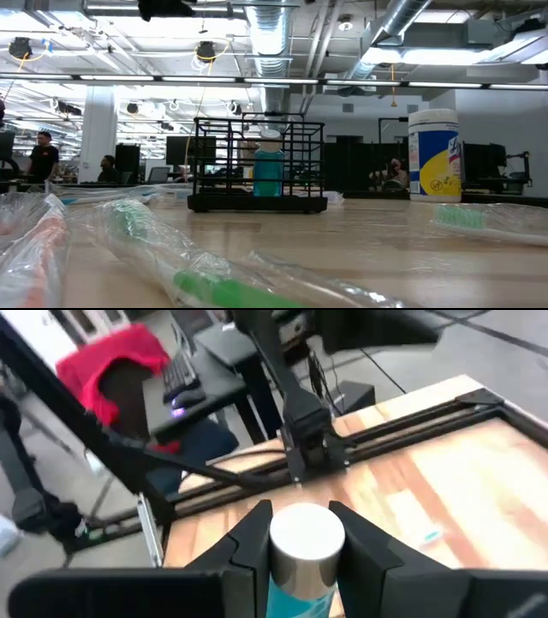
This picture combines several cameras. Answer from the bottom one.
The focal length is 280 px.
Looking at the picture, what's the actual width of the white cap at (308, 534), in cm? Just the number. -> 1.9
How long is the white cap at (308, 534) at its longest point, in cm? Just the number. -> 2.9
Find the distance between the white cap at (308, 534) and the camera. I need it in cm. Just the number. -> 8.2
